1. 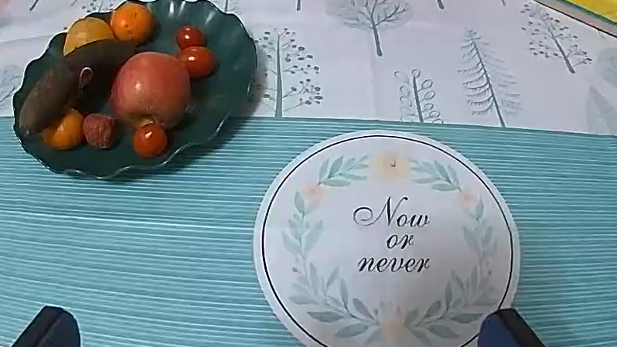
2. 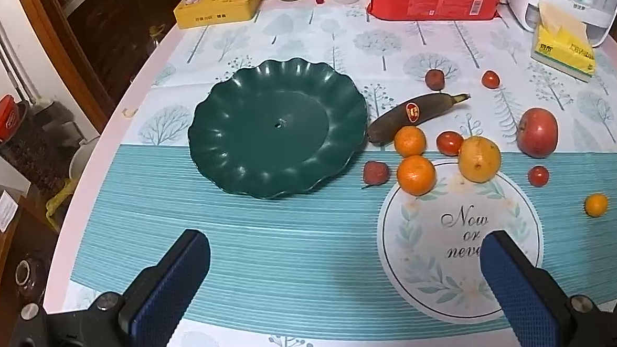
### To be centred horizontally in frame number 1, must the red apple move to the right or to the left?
right

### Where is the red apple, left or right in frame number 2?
right

